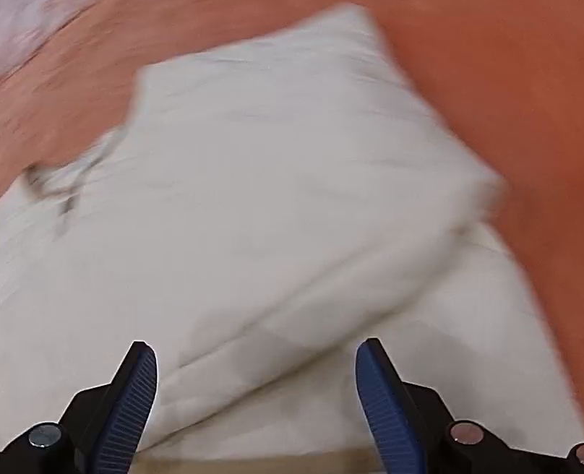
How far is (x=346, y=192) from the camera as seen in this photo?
0.183 meters

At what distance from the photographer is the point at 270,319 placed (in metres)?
0.169

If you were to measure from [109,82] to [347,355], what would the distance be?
0.491 m

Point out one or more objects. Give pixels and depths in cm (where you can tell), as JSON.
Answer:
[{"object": "tan band", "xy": [254, 464]}, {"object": "jacket", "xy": [254, 196], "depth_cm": 21.4}]

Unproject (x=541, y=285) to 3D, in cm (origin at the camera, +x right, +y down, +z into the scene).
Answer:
(9.7, 1.9, 15.2)

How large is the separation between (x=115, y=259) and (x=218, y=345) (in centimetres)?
11.4

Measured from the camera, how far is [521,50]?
8.59 inches

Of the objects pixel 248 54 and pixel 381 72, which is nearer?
pixel 381 72

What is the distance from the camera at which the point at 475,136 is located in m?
0.204

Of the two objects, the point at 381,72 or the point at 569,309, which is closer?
the point at 569,309

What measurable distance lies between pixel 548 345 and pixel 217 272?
0.468 ft

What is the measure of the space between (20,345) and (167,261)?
147 millimetres

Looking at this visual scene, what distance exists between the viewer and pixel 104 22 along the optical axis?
743 mm

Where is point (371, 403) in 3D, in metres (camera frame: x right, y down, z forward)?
(0.020, 0.042, 0.106)

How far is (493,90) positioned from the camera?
8.41 inches

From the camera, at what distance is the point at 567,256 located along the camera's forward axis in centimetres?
15.2

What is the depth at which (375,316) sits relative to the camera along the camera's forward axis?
15.6 cm
